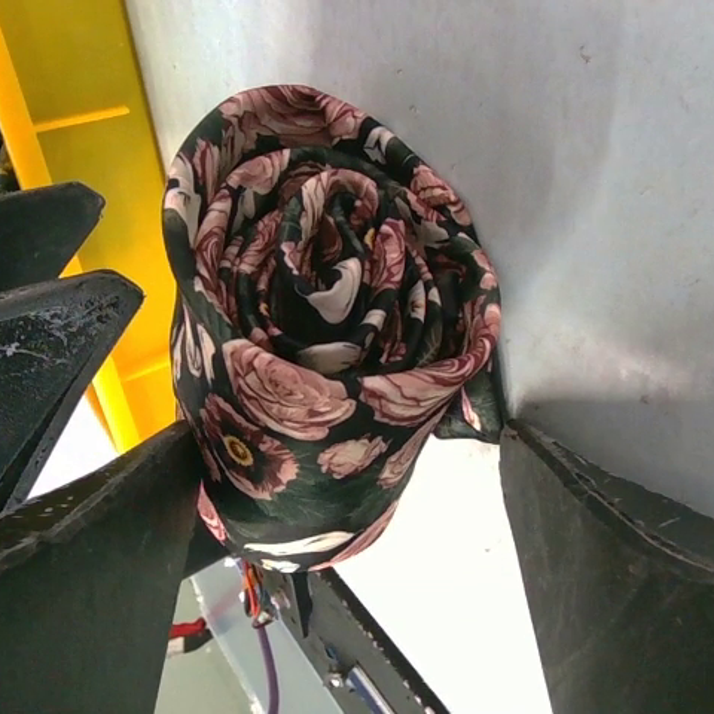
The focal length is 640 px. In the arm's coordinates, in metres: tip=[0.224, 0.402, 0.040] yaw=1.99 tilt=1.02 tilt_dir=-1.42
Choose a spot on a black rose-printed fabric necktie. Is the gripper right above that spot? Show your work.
Black rose-printed fabric necktie: pixel (335, 326)
Going straight down, the gripper lands at: (457, 385)
Gap right in the image ~ 0.007 m (as if seen from straight overhead; perspective puts the point's pixel left of the landing spot)
Gap up in the image ~ 0.037 m
Image right, in the arm's axes = (cos(yaw), sin(yaw)) = (cos(1.99), sin(1.99)) = (-0.407, 0.913)
Image up, in the arm's axes = (-sin(yaw), cos(yaw)) = (-0.913, -0.407)
Move = gap right * image right + gap up * image up = 0.007 * (-0.407, 0.913) + 0.037 * (-0.913, -0.407) = (-0.037, -0.009) m
Goal = tip + move = (0.224, 0.402) + (-0.037, -0.009) = (0.187, 0.393) m
Distance to move = sqrt((-0.037)**2 + (-0.009)**2) = 0.038 m
Lined up (within 0.02 m)? 0.038 >= 0.02, so no
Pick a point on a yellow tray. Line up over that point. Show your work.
Yellow tray: pixel (55, 52)
Going straight down, the gripper lands at: (457, 385)
Gap right in the image ~ -0.201 m
Gap up in the image ~ 0.050 m
Image right, in the arm's axes = (cos(yaw), sin(yaw)) = (cos(1.99), sin(1.99)) = (-0.407, 0.913)
Image up, in the arm's axes = (-sin(yaw), cos(yaw)) = (-0.913, -0.407)
Move = gap right * image right + gap up * image up = -0.201 * (-0.407, 0.913) + 0.050 * (-0.913, -0.407) = (0.036, -0.204) m
Goal = tip + move = (0.224, 0.402) + (0.036, -0.204) = (0.260, 0.198) m
Distance to move = sqrt(0.036**2 + (-0.204)**2) = 0.207 m
Lined up to begin with (within 0.02 m)? 0.207 >= 0.02, so no
